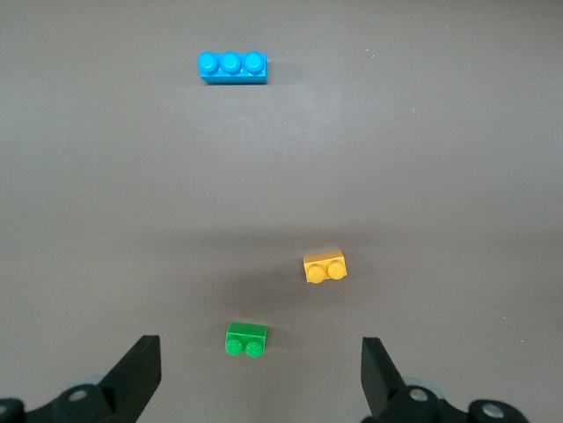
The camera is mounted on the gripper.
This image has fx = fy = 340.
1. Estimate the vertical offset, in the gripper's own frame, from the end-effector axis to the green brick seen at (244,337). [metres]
The up/down move of the end effector in its own frame that lines it up with the green brick seen at (244,337) is 0.162 metres down.
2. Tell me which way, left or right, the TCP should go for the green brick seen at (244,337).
Left, I think.
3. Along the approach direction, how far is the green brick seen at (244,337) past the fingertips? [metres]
0.361 metres from the fingertips.
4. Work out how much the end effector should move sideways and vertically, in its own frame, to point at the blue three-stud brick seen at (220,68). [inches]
It's 3.1 inches left and 9.4 inches up.
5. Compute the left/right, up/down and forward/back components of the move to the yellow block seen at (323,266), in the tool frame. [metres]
It's 0.068 metres right, 0.045 metres down and 0.345 metres forward.
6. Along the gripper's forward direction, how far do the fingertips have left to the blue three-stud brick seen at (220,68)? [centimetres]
Roughly 33.2 centimetres ahead of the tips.
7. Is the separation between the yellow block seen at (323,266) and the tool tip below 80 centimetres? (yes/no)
yes
